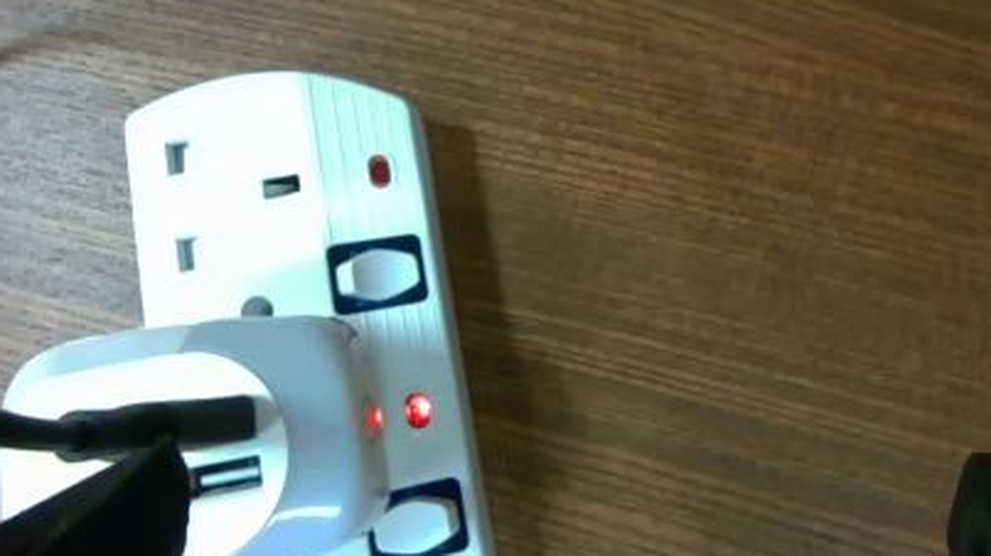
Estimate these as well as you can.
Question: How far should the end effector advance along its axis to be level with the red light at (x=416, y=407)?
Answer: 6.8 cm

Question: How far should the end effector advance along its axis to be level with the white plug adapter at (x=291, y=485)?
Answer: 3.2 cm

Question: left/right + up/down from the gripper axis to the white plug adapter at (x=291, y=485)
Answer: 4.8 cm left, 3.1 cm down

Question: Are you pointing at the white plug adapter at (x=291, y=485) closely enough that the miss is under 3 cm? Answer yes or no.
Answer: no

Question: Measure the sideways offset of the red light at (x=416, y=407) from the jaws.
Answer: 3.4 cm left

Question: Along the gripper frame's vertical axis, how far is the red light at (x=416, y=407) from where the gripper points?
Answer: 4.3 cm down

